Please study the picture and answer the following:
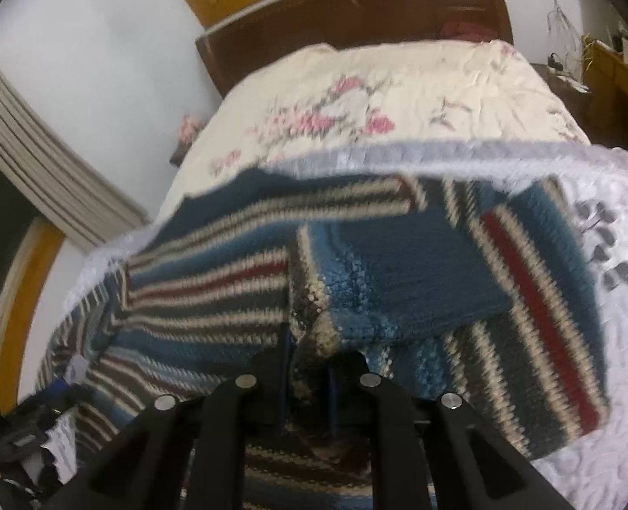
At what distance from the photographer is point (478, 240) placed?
0.453ft

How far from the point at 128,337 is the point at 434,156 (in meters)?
0.403

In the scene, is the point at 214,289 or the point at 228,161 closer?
the point at 214,289

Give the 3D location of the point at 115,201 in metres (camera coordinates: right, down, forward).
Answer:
(-1.041, -0.291, 1.097)

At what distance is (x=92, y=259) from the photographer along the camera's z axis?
0.477 m

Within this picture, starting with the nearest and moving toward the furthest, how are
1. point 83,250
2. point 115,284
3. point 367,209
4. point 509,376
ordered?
point 509,376 < point 367,209 < point 115,284 < point 83,250

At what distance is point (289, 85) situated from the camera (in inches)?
39.29

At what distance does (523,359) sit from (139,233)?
2.000 ft

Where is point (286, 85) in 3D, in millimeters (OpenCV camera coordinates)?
(-114, -748, 1002)

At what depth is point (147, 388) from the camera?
0.626 feet

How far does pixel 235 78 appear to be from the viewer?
4.202 feet

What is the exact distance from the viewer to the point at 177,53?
1.201 metres

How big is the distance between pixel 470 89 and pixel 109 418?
3.948ft

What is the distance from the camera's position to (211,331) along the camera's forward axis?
0.634 feet

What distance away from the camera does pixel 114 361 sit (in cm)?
27.3

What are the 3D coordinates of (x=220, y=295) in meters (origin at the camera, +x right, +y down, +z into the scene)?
(-0.076, 0.033, 0.206)

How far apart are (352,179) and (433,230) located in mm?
85

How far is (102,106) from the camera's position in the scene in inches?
39.66

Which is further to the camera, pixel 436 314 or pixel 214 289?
pixel 214 289

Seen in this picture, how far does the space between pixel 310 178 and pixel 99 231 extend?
1.316 metres

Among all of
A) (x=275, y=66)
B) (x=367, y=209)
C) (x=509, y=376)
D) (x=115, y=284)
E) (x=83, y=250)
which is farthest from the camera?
(x=275, y=66)

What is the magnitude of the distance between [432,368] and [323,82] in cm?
108.7

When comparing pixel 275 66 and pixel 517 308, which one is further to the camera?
pixel 275 66
